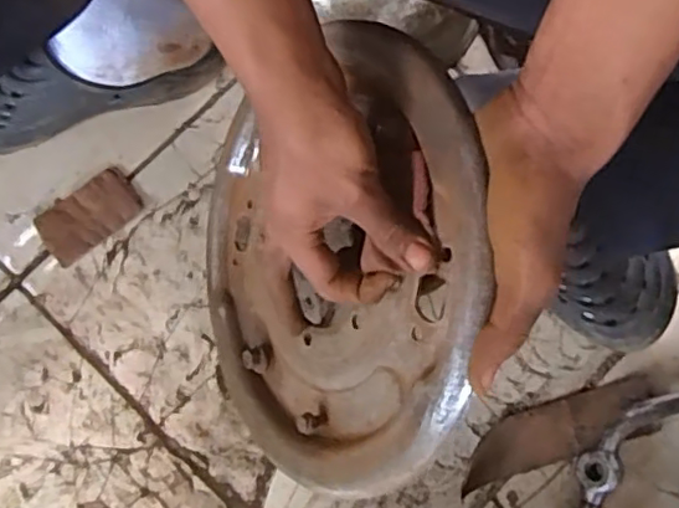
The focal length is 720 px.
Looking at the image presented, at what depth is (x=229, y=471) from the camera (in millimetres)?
578

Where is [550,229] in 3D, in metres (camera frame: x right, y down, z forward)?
(0.098, -0.012, 0.332)

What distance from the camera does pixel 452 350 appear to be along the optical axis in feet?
1.204

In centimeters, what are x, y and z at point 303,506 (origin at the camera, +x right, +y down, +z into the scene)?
(-2.9, 20.3, 57.6)

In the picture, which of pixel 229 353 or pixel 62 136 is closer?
pixel 229 353

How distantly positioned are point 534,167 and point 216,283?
12.57 inches

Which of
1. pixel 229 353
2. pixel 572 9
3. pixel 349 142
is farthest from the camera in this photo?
pixel 229 353

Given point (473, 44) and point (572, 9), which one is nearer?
point (572, 9)

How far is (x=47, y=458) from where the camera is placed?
0.575 meters

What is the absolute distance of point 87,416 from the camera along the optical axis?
0.581 m

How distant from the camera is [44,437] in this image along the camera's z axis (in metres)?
0.577

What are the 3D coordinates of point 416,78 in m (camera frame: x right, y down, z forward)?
(0.042, -0.096, 0.392)

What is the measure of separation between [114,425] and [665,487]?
0.452 metres

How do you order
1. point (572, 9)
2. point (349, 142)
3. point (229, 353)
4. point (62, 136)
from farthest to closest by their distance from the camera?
point (62, 136)
point (229, 353)
point (349, 142)
point (572, 9)

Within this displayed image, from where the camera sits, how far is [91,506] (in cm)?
56.9

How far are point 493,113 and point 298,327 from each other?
19.8 cm

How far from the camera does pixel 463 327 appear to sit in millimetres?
362

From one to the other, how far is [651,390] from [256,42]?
44.0 cm

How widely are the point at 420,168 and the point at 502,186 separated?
2.48 inches

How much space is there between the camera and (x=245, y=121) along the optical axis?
1.789ft

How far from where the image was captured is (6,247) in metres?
0.603

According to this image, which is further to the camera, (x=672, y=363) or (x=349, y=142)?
(x=672, y=363)
